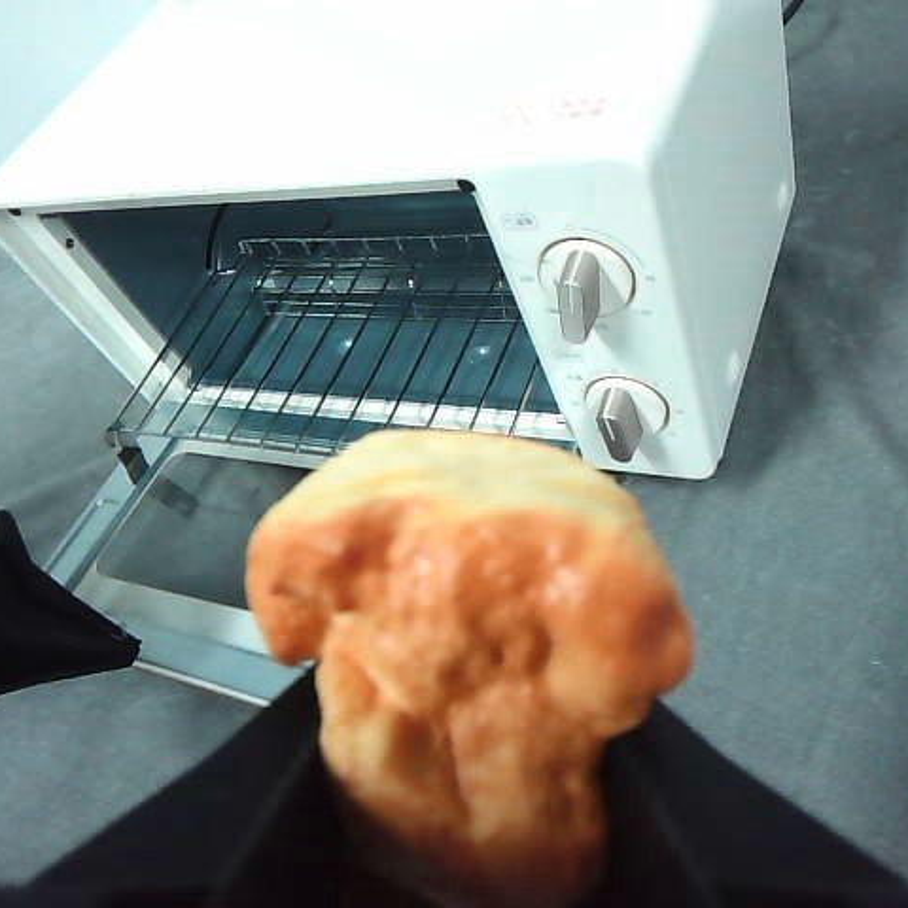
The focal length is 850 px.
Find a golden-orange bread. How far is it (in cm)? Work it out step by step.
Position in the image: (475, 636)
Endpoints: (319, 735), (673, 580)
Span in pixels = sqrt((673 - 319)^2 + (735 - 580)^2) = 386 px
Physical span: about 3.8 cm
Depth = focal length * physical span / span in pixels = 850 * 3.8 / 386 = 8.4 cm
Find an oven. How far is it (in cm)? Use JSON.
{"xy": [634, 135], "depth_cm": 27.2}
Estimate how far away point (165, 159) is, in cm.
38.0
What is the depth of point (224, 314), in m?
0.566
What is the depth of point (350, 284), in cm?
58.8
